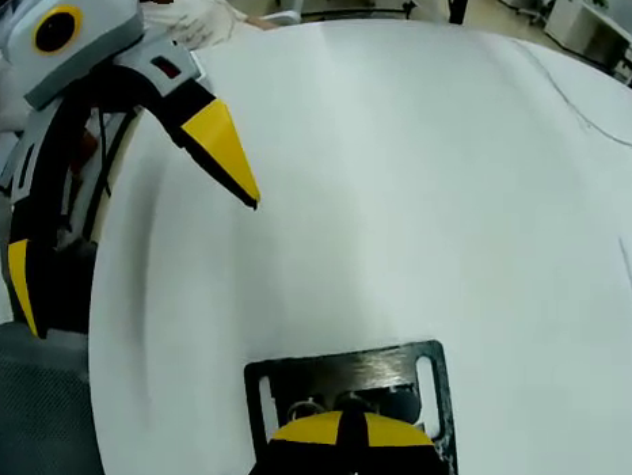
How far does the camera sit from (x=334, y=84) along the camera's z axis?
0.987 ft

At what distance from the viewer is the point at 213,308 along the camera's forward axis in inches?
8.09

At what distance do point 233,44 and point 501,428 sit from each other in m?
0.593

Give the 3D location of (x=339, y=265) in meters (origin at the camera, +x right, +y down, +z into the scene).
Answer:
(0.017, 0.020, 0.208)

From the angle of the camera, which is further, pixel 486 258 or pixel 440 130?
pixel 440 130

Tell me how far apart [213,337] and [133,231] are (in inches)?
5.74

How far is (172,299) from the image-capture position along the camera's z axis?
213 mm

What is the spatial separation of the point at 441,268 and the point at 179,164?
0.884 ft

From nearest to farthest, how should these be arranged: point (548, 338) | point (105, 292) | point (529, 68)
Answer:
point (548, 338)
point (105, 292)
point (529, 68)

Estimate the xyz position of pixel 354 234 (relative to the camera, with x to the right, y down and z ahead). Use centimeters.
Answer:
(2.9, -0.3, 21.7)

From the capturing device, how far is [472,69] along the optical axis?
12.00 inches

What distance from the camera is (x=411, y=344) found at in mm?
174

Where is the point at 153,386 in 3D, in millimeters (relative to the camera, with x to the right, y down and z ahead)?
(-135, 113, 184)

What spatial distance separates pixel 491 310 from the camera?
0.588ft

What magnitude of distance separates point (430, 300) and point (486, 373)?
6.9 centimetres

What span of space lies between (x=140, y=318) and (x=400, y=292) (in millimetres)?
216

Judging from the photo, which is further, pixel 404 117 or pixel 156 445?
pixel 404 117

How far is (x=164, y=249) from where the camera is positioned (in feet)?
0.770

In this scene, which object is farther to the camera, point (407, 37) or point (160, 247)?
point (407, 37)

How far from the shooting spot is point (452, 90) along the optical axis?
28.4 cm

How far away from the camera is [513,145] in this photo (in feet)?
0.795

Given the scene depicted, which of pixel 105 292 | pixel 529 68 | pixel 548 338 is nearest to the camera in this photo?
pixel 548 338

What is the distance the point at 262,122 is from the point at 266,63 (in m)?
0.135
